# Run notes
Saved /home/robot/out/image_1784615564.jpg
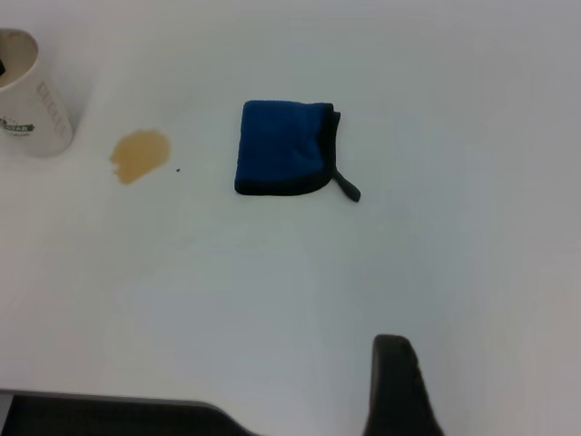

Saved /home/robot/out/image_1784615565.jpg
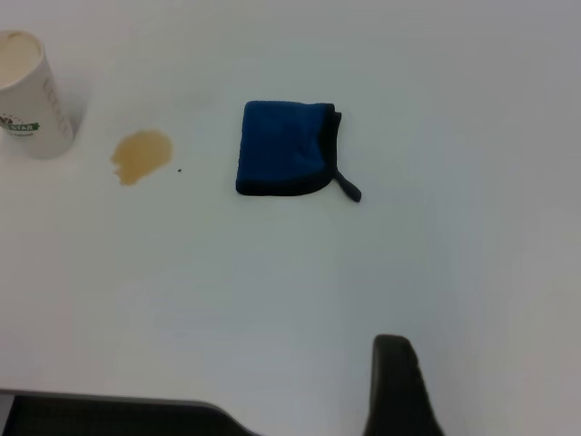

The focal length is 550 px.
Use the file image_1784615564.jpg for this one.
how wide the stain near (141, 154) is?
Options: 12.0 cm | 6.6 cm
6.6 cm
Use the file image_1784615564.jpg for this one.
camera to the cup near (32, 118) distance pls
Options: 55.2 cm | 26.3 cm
55.2 cm
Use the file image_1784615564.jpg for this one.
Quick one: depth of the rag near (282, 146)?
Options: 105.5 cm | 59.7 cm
59.7 cm
